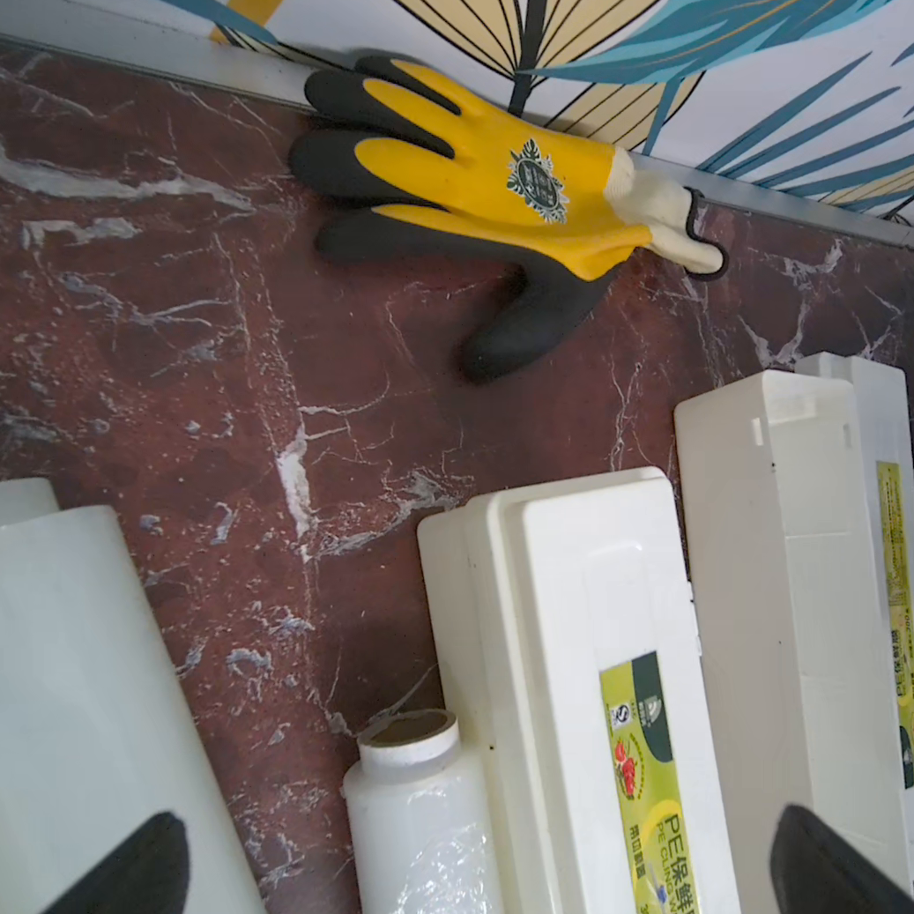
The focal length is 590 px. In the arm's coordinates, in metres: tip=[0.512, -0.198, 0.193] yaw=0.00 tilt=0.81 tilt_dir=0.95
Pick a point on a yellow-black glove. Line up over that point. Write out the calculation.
Yellow-black glove: at (488, 185)
Spot straight below the gripper: (257, 697)
Gap right in the image ~ 0.091 m
Gap up in the image ~ 0.225 m
Image right, in the arm's axes = (cos(yaw), sin(yaw)) = (cos(0.00), sin(0.00)) = (1.000, 0.000)
Image up, in the arm's axes = (-sin(yaw), cos(yaw)) = (0.000, 1.000)
Move = gap right * image right + gap up * image up = 0.091 * (1.000, 0.000) + 0.225 * (0.000, 1.000) = (0.091, 0.225) m
New position = tip + move = (0.512, -0.198) + (0.091, 0.225) = (0.603, 0.027) m
Length of the move = sqrt(0.091**2 + 0.225**2) = 0.243 m
Lined up already (within 0.02 m)? 0.243 >= 0.02, so no
